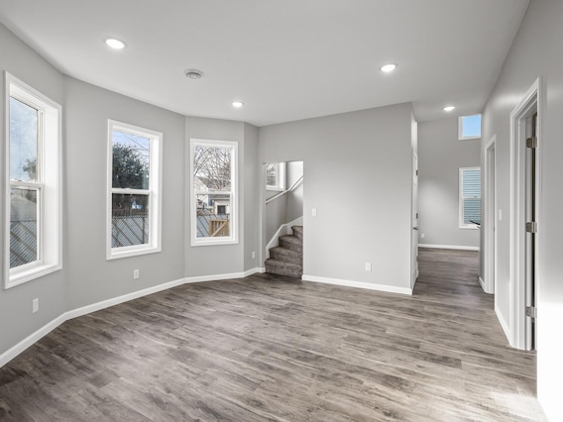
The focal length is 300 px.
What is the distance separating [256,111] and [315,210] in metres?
1.85

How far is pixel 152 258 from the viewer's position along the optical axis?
429cm

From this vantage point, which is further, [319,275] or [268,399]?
[319,275]

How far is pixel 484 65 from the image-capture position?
3188mm

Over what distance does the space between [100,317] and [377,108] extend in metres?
4.60

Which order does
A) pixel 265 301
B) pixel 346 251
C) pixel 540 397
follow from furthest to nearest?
pixel 346 251
pixel 265 301
pixel 540 397

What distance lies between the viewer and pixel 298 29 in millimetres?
2434

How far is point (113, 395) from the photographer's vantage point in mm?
2001

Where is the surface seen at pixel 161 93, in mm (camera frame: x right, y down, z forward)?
(-1556, -1514, 3793)

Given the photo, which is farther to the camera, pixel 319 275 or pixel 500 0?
pixel 319 275

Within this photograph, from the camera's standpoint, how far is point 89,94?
11.4ft

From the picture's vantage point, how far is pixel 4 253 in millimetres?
2350

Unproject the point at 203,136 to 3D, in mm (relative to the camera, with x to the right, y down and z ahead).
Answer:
(-1295, -1241, 4904)

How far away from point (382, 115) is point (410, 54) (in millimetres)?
1567

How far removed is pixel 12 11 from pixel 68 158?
4.91ft

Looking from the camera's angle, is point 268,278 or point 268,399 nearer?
point 268,399

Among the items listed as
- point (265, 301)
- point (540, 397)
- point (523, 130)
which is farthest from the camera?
point (265, 301)

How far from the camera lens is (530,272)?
2.65 m

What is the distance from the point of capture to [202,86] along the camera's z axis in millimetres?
3592

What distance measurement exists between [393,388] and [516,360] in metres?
1.24

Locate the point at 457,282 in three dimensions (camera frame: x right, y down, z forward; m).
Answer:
(2.85, 1.17, 4.94)

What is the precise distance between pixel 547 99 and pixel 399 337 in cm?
224

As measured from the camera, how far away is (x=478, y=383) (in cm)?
220
